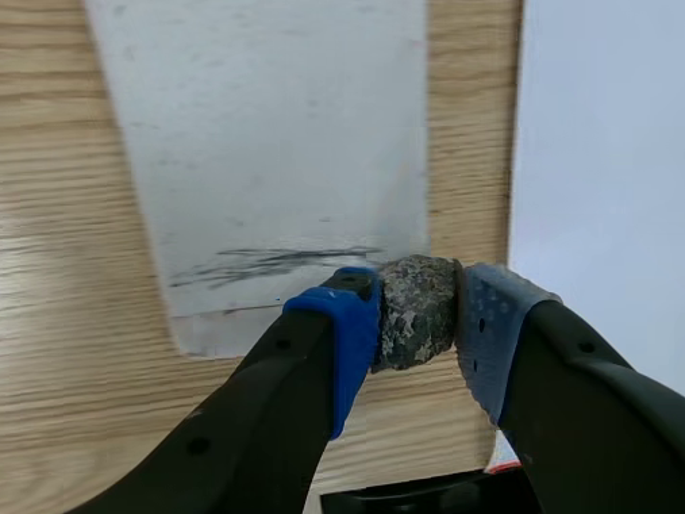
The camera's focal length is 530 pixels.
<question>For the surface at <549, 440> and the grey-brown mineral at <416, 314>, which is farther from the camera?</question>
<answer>grey-brown mineral at <416, 314></answer>
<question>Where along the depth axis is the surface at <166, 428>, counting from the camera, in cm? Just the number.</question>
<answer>14.9</answer>
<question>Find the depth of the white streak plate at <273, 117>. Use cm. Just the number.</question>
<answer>10.4</answer>
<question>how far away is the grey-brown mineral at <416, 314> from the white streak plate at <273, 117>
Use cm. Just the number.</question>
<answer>6.3</answer>
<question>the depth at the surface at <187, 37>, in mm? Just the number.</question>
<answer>97</answer>
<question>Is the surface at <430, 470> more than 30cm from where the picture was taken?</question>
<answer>No</answer>
